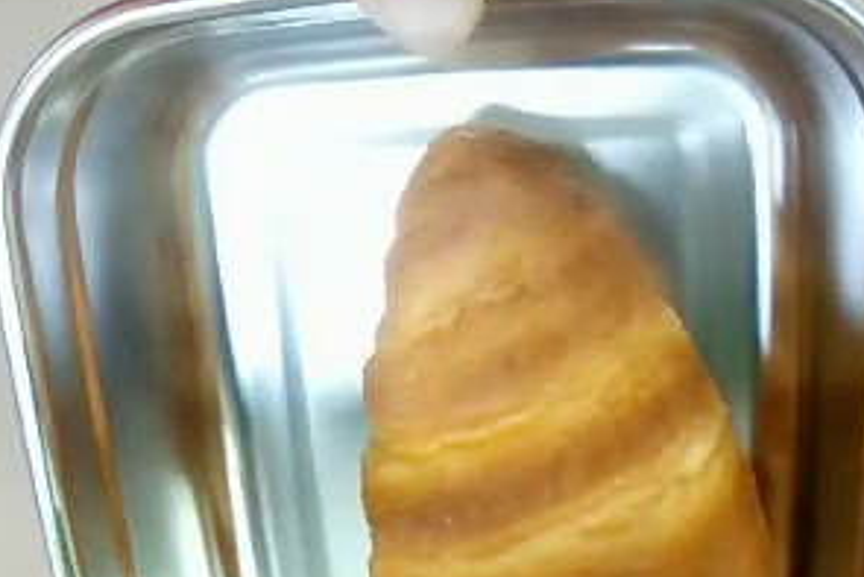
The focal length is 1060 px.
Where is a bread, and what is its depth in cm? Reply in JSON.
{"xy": [560, 487], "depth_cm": 13.9}
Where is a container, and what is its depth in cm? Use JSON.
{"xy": [98, 511], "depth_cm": 16.0}
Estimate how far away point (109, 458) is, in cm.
16.2
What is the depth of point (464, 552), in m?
0.144
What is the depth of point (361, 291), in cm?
18.8
